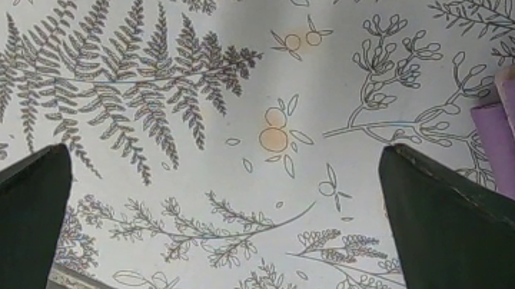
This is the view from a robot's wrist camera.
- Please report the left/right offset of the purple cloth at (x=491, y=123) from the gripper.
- 0.093 m to the right
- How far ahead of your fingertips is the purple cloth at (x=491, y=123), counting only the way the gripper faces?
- about 0.033 m
